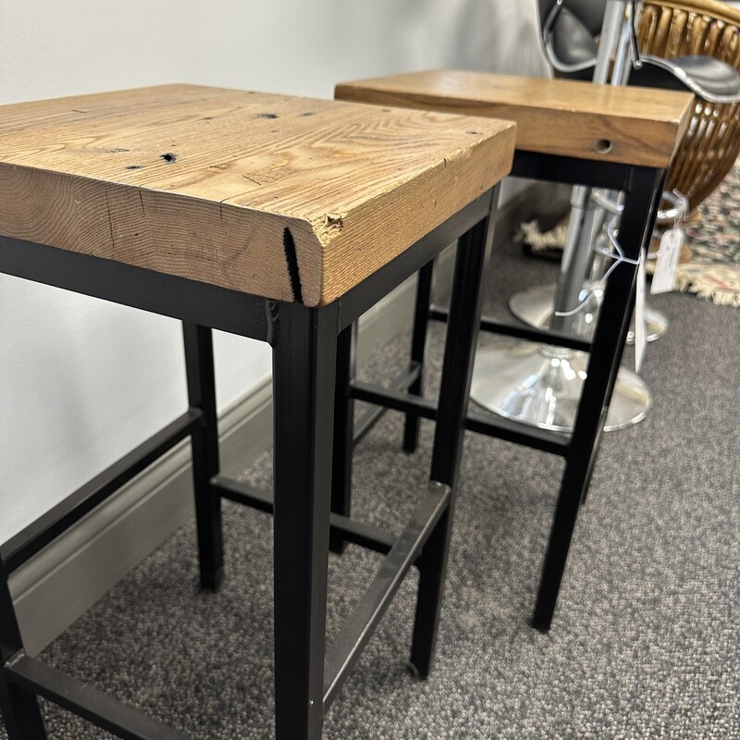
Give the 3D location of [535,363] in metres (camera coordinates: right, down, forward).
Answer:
(0.36, -0.02, 1.56)

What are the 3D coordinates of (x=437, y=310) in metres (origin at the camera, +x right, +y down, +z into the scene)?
(0.11, -0.10, 1.19)

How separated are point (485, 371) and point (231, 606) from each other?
2.67 ft

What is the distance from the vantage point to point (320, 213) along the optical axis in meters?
0.35

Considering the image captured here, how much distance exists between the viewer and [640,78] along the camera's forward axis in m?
1.47

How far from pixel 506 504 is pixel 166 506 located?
1.80 ft

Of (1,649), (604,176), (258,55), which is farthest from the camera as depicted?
(258,55)

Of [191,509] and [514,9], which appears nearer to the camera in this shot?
[191,509]

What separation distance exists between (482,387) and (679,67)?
2.37 feet

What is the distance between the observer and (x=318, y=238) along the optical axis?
344mm

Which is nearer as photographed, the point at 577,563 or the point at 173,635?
the point at 173,635

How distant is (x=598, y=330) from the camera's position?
851 millimetres

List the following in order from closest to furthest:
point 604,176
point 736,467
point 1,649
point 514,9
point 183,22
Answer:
point 1,649 → point 604,176 → point 183,22 → point 736,467 → point 514,9

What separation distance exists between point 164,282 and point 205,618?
65 cm

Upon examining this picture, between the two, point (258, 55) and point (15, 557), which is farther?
point (258, 55)

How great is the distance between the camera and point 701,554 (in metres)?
1.10

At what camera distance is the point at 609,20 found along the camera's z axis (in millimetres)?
1291

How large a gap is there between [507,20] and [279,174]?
185 cm

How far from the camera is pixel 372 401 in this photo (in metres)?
0.99

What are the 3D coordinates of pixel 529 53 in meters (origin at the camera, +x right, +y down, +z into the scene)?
(0.51, -1.01, 2.25)

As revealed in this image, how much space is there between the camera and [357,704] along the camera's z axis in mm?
821

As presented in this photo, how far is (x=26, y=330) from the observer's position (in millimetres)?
758

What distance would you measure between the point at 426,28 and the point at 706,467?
1.08 m
